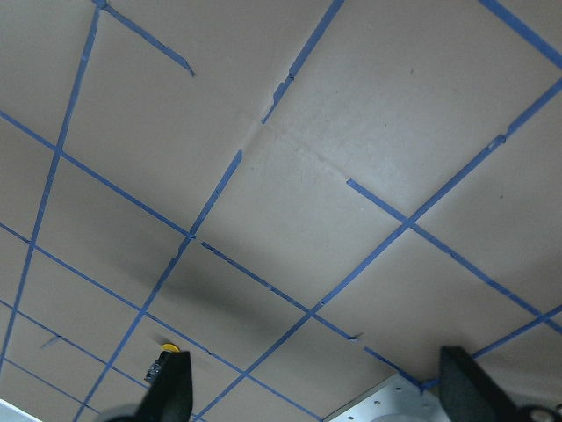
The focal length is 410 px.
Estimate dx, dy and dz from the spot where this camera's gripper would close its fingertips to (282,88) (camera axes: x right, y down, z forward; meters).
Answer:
(-0.012, -0.207, 0.337)

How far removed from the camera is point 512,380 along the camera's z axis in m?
0.67

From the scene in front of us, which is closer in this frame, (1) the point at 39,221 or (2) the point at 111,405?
(1) the point at 39,221

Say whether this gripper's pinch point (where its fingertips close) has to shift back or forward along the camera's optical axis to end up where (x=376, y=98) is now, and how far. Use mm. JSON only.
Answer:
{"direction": "forward", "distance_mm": 318}

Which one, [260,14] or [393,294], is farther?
[393,294]

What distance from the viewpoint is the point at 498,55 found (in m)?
0.43

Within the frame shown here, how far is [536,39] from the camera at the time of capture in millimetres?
410

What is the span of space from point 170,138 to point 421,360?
53.9 cm

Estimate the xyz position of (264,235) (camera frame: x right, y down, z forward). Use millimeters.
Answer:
(-27, 37, 623)

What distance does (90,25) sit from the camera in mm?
511

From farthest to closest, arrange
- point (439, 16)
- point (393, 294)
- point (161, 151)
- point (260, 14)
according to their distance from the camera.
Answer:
1. point (393, 294)
2. point (161, 151)
3. point (260, 14)
4. point (439, 16)

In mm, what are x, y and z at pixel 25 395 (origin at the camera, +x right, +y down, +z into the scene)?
(-707, 506, 1115)

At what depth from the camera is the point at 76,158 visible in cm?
62.9

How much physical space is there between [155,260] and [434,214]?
1.509 feet

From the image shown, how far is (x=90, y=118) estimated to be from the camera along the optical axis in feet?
1.92

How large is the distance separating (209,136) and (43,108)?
0.26 metres

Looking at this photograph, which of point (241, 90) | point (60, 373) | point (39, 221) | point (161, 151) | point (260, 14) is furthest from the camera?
point (60, 373)

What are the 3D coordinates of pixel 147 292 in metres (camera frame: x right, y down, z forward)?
(-0.252, 0.151, 0.760)

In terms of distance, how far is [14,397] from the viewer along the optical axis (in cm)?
113.9

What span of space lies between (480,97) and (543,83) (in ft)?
0.20

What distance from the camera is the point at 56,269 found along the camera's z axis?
0.79 metres

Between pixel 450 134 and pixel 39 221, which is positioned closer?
pixel 450 134

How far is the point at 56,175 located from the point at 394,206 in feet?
1.73

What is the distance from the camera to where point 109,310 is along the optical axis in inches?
32.17

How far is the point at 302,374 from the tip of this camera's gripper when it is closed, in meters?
0.67

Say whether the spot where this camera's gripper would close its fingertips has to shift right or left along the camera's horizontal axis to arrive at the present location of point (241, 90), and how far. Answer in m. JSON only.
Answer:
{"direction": "left", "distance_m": 0.064}

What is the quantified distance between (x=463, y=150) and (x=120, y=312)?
0.68 metres
